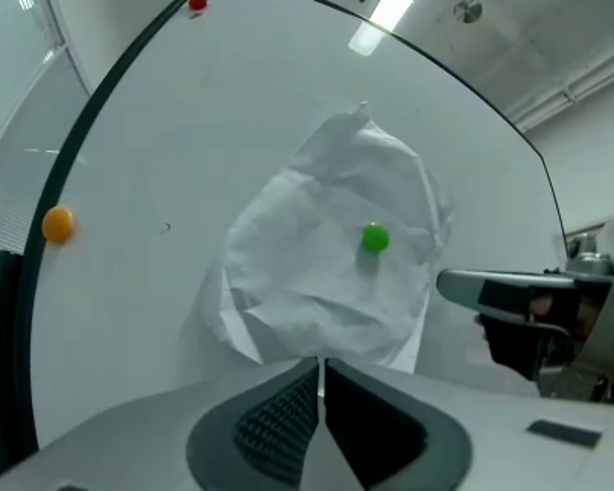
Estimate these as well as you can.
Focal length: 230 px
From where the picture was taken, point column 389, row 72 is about 33.0 cm away.
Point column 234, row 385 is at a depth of 7.7 cm.
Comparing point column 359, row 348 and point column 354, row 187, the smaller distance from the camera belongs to point column 359, row 348.
